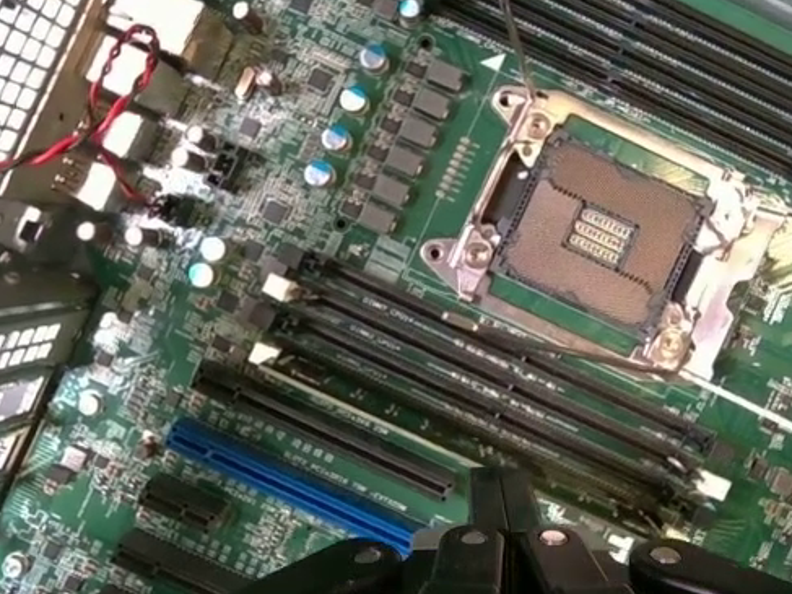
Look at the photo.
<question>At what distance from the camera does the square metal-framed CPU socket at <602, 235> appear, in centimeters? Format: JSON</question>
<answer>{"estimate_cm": 21.4}</answer>
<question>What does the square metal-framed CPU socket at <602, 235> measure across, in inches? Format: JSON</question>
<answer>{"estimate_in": 2.3}</answer>
